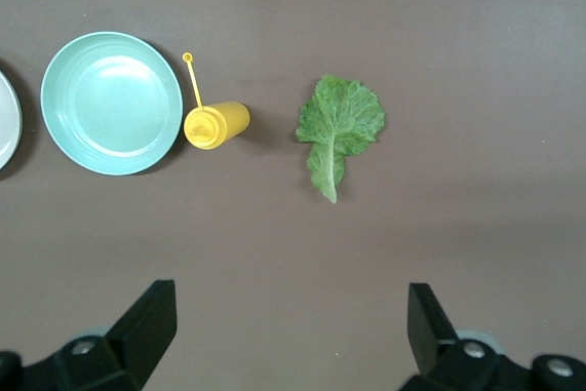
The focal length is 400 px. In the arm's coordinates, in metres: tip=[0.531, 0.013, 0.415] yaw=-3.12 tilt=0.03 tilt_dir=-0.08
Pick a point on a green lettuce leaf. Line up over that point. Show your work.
Green lettuce leaf: at (343, 119)
Spot straight below the gripper: (318, 157)
Offset right in the image ≈ 0.035 m
Offset up in the image ≈ 0.053 m
Image right, in the arm's axes = (cos(yaw), sin(yaw)) = (cos(-3.12), sin(-3.12)) = (-1.000, -0.022)
Image up, in the arm's axes = (-sin(yaw), cos(yaw)) = (0.022, -1.000)
Move = offset right × image right + offset up × image up = 0.035 × (-1.000, -0.022) + 0.053 × (0.022, -1.000) = (-0.034, -0.054) m
New position = tip + move = (0.531, 0.013) + (-0.034, -0.054) = (0.497, -0.041) m
Distance to move = √((-0.034)² + (-0.054)²) = 0.064 m
Lined up to begin with (within 0.02 m)? 0.064 ≥ 0.02, so no
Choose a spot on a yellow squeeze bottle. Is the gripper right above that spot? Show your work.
Yellow squeeze bottle: at (215, 124)
Spot straight below the gripper: (318, 157)
Offset right in the image ≈ -0.107 m
Offset up in the image ≈ 0.054 m
Image right, in the arm's axes = (cos(yaw), sin(yaw)) = (cos(-3.12), sin(-3.12)) = (-1.000, -0.022)
Image up, in the arm's axes = (-sin(yaw), cos(yaw)) = (0.022, -1.000)
Move = offset right × image right + offset up × image up = -0.107 × (-1.000, -0.022) + 0.054 × (0.022, -1.000) = (0.108, -0.052) m
New position = tip + move = (0.531, 0.013) + (0.108, -0.052) = (0.639, -0.039) m
Distance to move = √(0.108² + (-0.052)²) = 0.120 m
Lined up (within 0.02 m)? 0.120 ≥ 0.02, so no
